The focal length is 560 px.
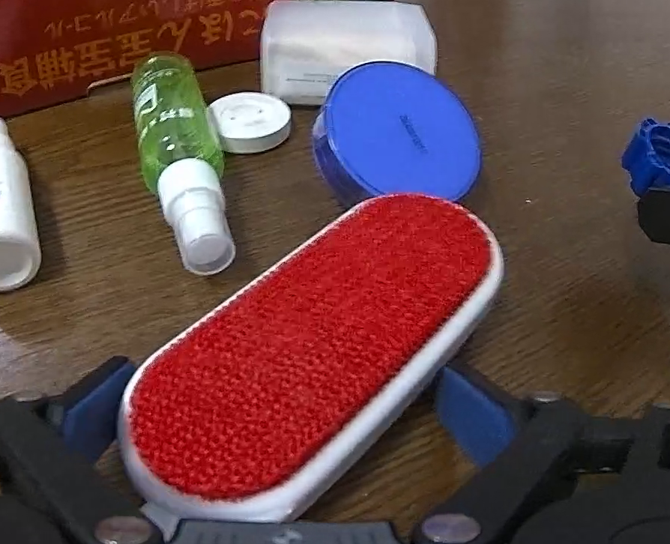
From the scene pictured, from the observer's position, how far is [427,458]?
15.0 centimetres

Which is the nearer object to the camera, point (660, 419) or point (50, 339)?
point (660, 419)

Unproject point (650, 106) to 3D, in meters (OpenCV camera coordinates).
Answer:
(0.210, -0.104, 0.315)

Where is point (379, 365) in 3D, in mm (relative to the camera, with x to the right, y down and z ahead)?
(11, 23, 136)

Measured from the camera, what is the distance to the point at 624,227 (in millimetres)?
227

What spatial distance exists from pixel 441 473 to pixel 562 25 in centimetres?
39.5

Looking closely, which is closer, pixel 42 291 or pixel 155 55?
pixel 42 291

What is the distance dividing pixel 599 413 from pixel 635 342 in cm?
3.7

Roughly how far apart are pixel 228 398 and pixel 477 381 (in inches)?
2.29

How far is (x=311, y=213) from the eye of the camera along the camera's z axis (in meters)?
0.218

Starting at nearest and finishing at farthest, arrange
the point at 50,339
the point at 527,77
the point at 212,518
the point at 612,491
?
the point at 612,491, the point at 212,518, the point at 50,339, the point at 527,77

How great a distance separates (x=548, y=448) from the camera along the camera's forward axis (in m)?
0.084

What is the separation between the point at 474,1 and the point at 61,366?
412 mm

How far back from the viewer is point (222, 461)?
117 mm

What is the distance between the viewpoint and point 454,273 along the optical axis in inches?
6.25

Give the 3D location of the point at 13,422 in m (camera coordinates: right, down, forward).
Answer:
(-0.054, 0.027, 0.082)

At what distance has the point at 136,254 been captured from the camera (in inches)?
7.72

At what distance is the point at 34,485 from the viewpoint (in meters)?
0.068

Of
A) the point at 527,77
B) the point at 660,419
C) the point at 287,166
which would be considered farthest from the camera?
the point at 527,77

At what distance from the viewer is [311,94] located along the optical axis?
261mm

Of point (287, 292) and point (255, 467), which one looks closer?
point (255, 467)

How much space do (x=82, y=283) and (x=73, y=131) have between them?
106 millimetres

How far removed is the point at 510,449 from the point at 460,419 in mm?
44
